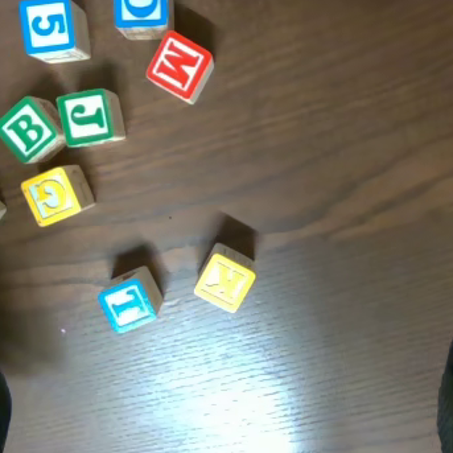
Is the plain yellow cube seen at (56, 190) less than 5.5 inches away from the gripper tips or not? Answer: No.
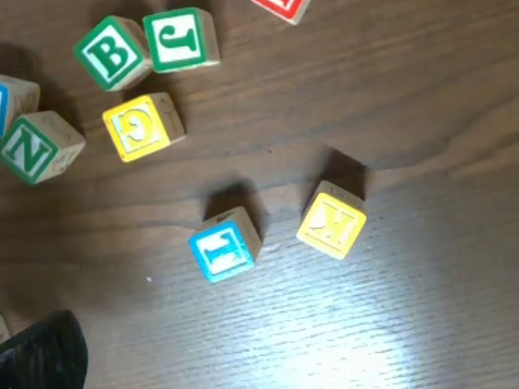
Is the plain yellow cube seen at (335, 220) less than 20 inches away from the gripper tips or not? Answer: Yes.
